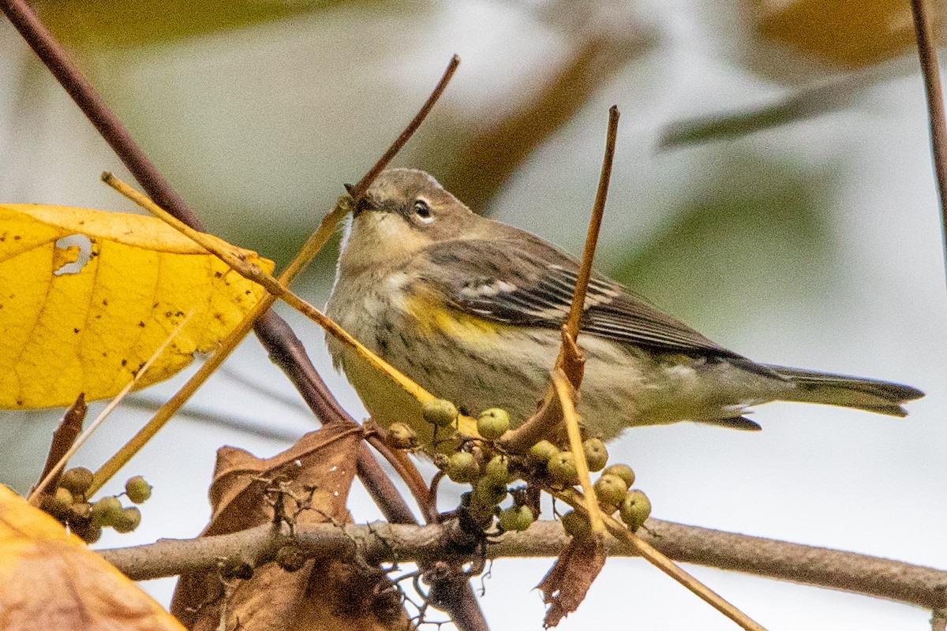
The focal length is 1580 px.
the berry cluster at (x=527, y=468) size along longest axis: 0.06 m
true distance the thin twig at (x=593, y=228) to the berry cluster at (x=527, y=468): 0.06 m
the thin twig at (x=593, y=228) camera distance: 0.30 m
